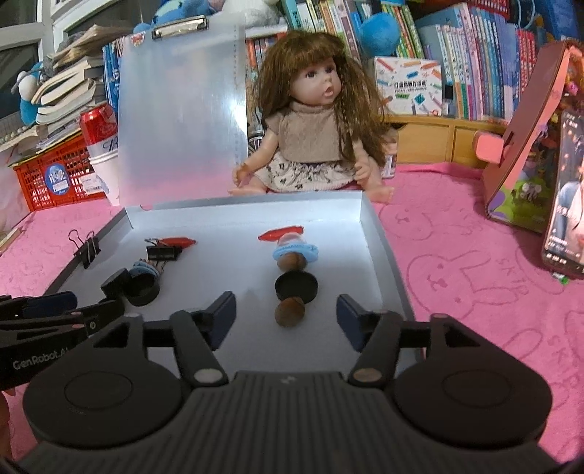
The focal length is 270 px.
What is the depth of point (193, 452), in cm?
3.3
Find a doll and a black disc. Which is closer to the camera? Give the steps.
Doll: pixel (327, 137), depth ≈ 34.1 cm
Black disc: pixel (292, 283), depth ≈ 21.1 cm
Compare the depths: 21.1 < 34.1
Answer: black disc
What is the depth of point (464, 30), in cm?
29.8
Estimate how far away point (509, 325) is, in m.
0.152
